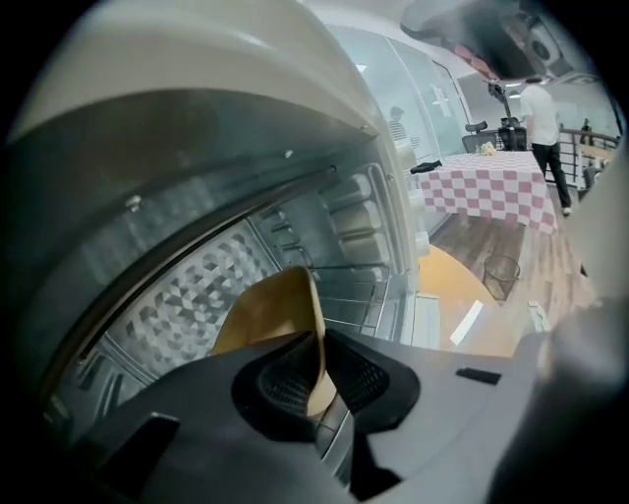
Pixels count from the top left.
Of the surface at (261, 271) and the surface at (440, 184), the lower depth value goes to the surface at (261, 271).
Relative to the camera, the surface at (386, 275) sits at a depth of 0.198 m.
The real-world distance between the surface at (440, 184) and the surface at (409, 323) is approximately 1.205 m.
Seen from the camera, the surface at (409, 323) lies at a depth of 0.165 m.
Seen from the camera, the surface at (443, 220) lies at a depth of 1.485 m.
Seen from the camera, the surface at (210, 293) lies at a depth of 0.193 m.
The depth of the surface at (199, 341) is 0.164 m.
